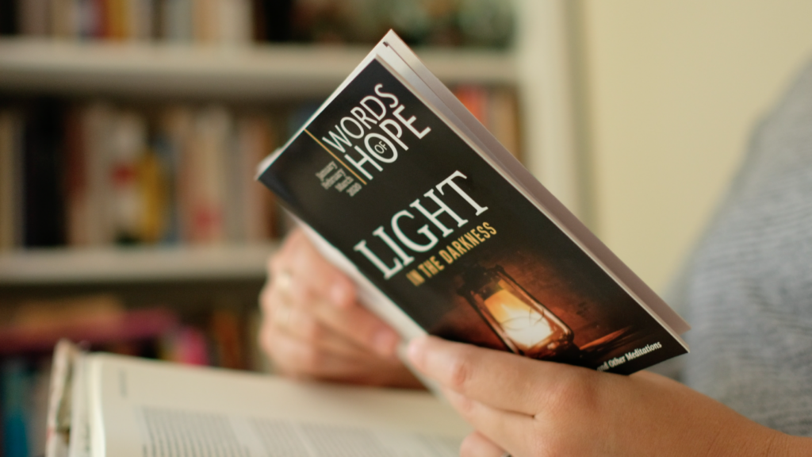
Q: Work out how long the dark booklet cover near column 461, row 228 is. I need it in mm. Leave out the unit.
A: 165
